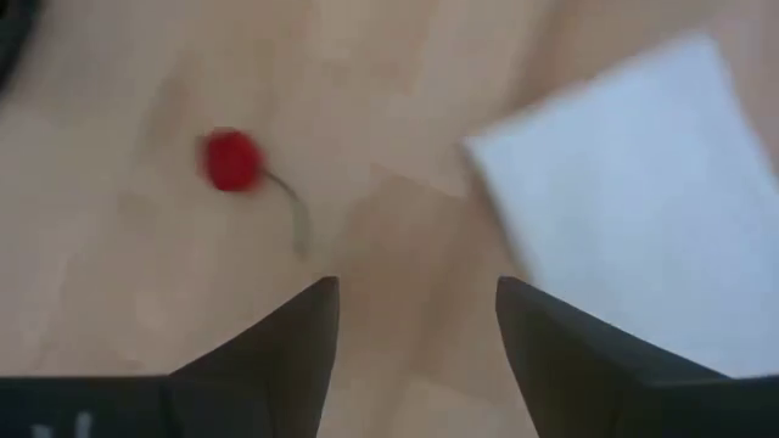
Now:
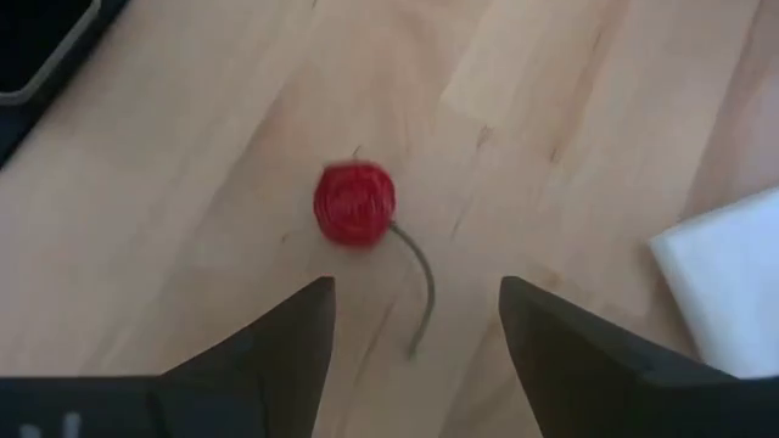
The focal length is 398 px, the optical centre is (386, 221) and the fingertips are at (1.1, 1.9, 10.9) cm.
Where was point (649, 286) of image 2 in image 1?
[468, 176]
